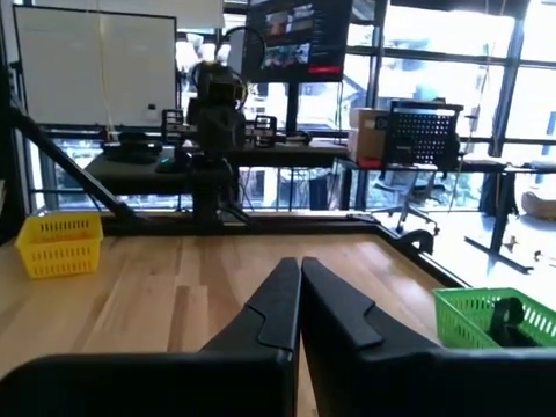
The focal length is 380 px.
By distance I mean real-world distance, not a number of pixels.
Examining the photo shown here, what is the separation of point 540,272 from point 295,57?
261.4 centimetres

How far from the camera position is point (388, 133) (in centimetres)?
242.3

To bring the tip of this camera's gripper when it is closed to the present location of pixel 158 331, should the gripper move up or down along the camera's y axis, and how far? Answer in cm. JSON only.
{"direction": "down", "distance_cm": 12.3}

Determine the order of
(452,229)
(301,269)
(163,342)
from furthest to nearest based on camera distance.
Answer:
(452,229), (163,342), (301,269)

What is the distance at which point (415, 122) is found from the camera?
241.8cm

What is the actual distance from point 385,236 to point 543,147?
445.1cm

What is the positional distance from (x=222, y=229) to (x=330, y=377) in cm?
70.5

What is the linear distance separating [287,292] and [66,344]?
0.41 m

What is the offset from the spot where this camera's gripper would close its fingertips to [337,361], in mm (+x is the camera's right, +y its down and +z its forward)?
(3, 9, -41)

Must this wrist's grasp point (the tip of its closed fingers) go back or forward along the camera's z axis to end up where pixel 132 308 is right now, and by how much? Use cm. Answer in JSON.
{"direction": "forward", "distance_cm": 36.3}

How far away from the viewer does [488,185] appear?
376.6cm

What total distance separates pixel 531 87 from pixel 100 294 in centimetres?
478.4

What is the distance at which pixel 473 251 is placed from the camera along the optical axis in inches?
123.91

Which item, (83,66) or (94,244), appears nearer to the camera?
(94,244)

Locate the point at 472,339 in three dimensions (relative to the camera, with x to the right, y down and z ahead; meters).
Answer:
(0.194, 0.132, 0.380)

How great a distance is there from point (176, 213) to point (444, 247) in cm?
291.9

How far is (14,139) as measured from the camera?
64.4 cm

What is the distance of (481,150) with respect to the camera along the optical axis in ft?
13.54

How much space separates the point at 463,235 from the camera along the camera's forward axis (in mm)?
3515

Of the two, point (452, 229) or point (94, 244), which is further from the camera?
point (452, 229)

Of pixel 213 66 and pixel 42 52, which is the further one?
pixel 42 52

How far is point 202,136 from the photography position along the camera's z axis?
1.868ft

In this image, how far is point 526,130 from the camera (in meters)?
4.15

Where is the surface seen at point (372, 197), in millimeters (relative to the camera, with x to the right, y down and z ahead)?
(915, -107, 3703)

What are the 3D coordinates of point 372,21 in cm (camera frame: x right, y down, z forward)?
(88.6, -176.6, 356.5)

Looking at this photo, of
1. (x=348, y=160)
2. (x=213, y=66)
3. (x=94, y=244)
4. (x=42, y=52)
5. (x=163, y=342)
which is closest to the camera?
(x=163, y=342)

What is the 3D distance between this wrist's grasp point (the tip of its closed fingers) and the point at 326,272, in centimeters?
1.9
